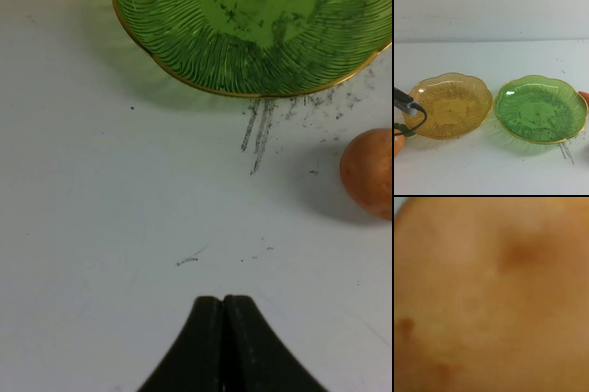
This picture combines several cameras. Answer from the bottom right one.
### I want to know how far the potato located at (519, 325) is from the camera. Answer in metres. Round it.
0.09 metres.

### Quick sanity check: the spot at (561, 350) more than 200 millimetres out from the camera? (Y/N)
N.

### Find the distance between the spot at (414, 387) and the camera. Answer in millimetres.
85 millimetres.

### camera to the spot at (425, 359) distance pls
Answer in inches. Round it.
3 inches.

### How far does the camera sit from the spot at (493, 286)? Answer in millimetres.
89 millimetres.

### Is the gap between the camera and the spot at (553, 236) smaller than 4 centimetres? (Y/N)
N.

